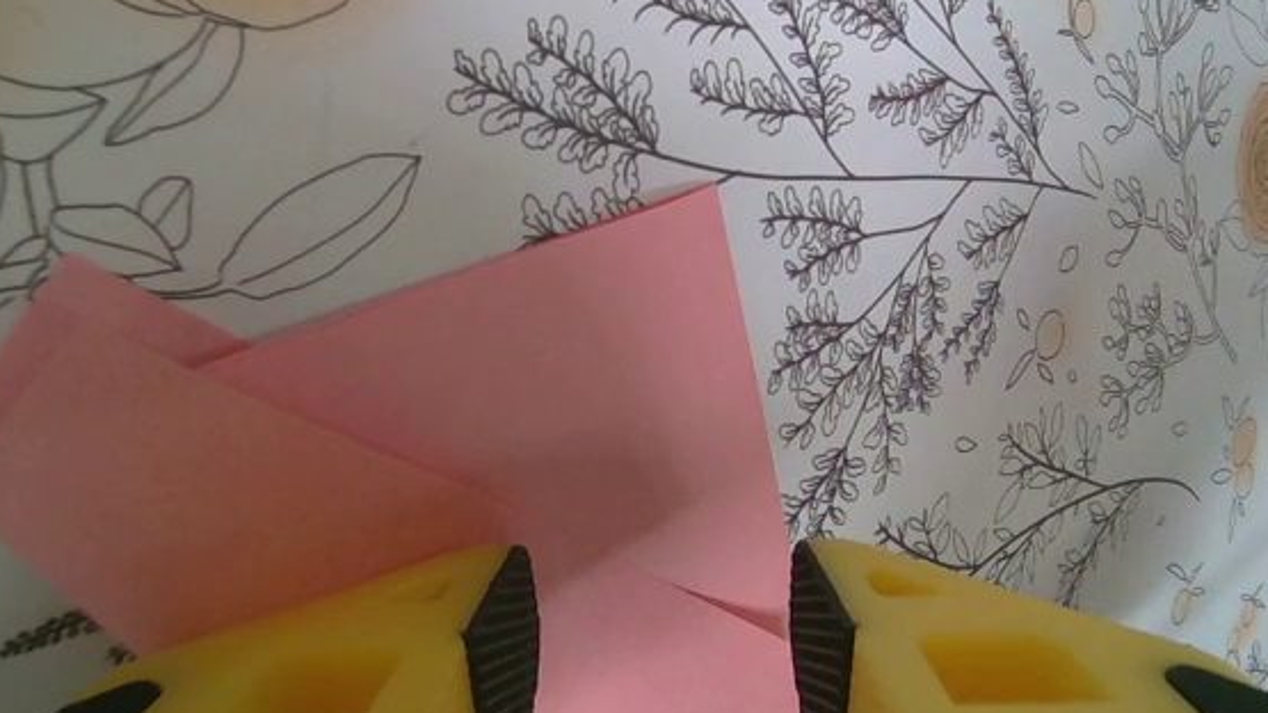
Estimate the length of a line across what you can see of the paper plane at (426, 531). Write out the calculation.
True span ≈ 7.9 cm
Edges: (43, 575), (776, 491)
Span in the image = sqrt((776 - 43)^2 + (575 - 491)^2) = 738 px
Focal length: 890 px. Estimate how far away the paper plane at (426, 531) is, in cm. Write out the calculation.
Distance from the camera = focal length * true span / span in the image = 890 * 7.9 / 738 = 9.5 cm
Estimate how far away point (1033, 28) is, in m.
0.14
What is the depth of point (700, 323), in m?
0.11
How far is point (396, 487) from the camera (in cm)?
8.6
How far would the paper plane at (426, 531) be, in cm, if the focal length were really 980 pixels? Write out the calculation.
Distance from the camera = focal length * true span / span in the image = 980 * 7.9 / 738 = 10.5 cm
